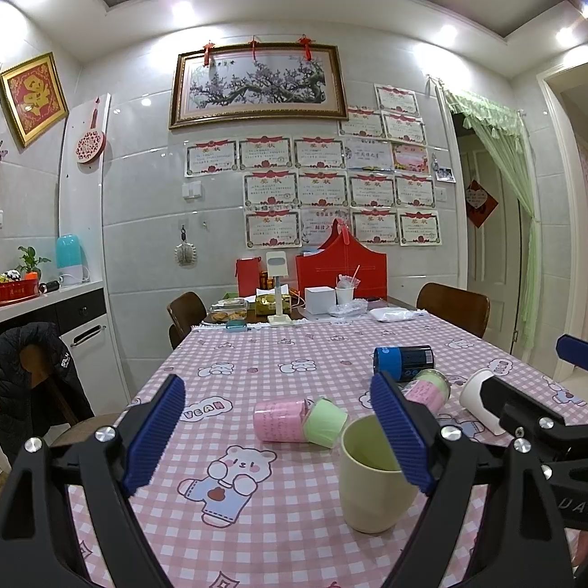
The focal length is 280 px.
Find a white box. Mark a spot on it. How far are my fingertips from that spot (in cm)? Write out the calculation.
Where the fingertips would meet: pixel (276, 375), depth ≈ 13.1 cm
White box: pixel (320, 299), depth ≈ 102.8 cm
Forward = object depth − fingertip depth = 102.8 − 13.1 = 89.7 cm
Right of the fingertips ≈ 16.3 cm
Down from the fingertips ≈ -4.9 cm
Distance = √(forward² + right² + down²) = √(89.7² + 16.3² + (-4.9)²) = 91.3 cm
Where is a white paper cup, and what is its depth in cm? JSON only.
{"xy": [471, 400], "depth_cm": 32.0}
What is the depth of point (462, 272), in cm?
145.7
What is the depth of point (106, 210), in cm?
132.2
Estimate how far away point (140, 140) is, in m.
1.251
